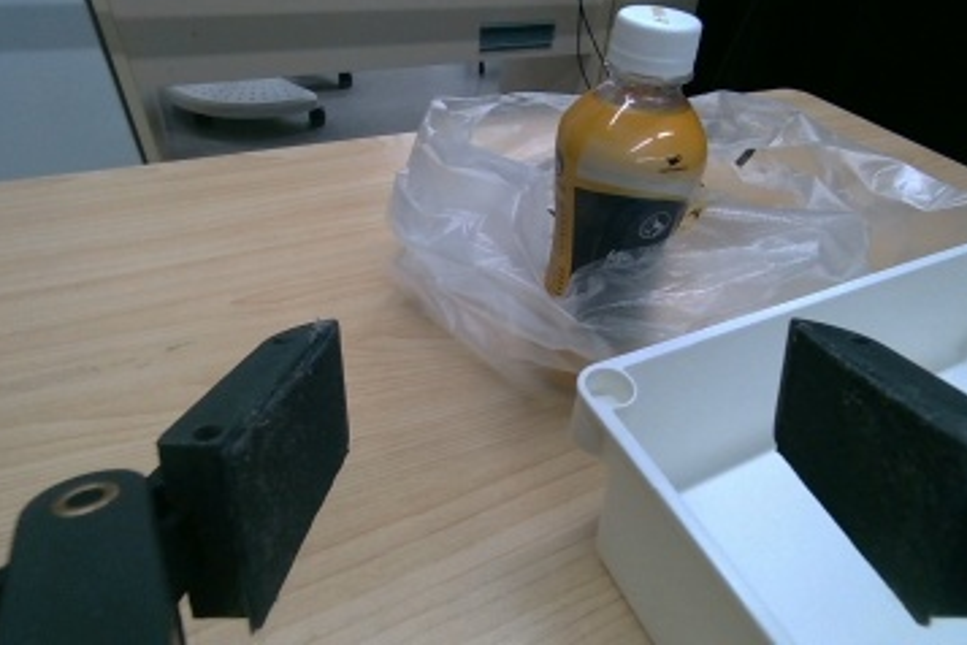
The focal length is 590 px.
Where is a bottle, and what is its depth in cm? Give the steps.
Position in the image: (629, 131)
Opposite edges: (556, 146), (704, 158)
Apparent size = sqrt((704 - 556)^2 + (158 - 146)^2) = 148 px
Real size: about 5.5 cm
Depth = focal length * real size / apparent size = 590 * 5.5 / 148 = 21.9 cm
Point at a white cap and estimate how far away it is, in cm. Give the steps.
Position in the image: (654, 42)
Opposite edges: (614, 33), (697, 50)
Apparent size = sqrt((697 - 614)^2 + (50 - 33)^2) = 85 px
Real size: about 2.8 cm
Depth = focal length * real size / apparent size = 590 * 2.8 / 85 = 19.4 cm
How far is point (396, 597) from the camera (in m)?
0.208
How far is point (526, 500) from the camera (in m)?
0.242
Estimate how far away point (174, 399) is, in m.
0.266
